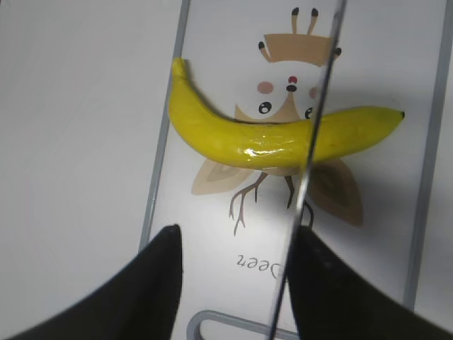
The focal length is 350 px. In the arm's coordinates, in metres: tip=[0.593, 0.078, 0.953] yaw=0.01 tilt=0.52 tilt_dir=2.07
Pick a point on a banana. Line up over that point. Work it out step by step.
Banana: pixel (249, 145)
Where the gripper would land: (284, 218)
Gap right in the picture: about -0.021 m
Gap up in the picture: about 0.055 m
Picture right, in the arm's axes = (cos(yaw), sin(yaw)) = (cos(0.01), sin(0.01)) = (1.000, 0.010)
Picture up, in the arm's axes = (-sin(yaw), cos(yaw)) = (-0.010, 1.000)
Move = gap right * picture right + gap up * picture up = -0.021 * (1.000, 0.010) + 0.055 * (-0.010, 1.000) = (-0.022, 0.055) m
Goal = tip + move = (0.593, 0.078) + (-0.022, 0.055) = (0.571, 0.133) m
Distance to move = sqrt((-0.022)^2 + 0.055^2) = 0.059 m
Lined up before the move (within 0.02 m)? 0.059 >= 0.02, so no
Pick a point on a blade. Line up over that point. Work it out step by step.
Blade: pixel (338, 15)
Where the gripper would land: (284, 218)
Gap right in the picture: about 0.044 m
Gap up in the picture: about 0.163 m
Picture right, in the arm's axes = (cos(yaw), sin(yaw)) = (cos(0.01), sin(0.01)) = (1.000, 0.010)
Picture up, in the arm's axes = (-sin(yaw), cos(yaw)) = (-0.010, 1.000)
Move = gap right * picture right + gap up * picture up = 0.044 * (1.000, 0.010) + 0.163 * (-0.010, 1.000) = (0.042, 0.163) m
Goal = tip + move = (0.593, 0.078) + (0.042, 0.163) = (0.635, 0.241) m
Distance to move = sqrt(0.042^2 + 0.163^2) = 0.168 m
Lined up before the move (within 0.02 m)? 0.168 >= 0.02, so no
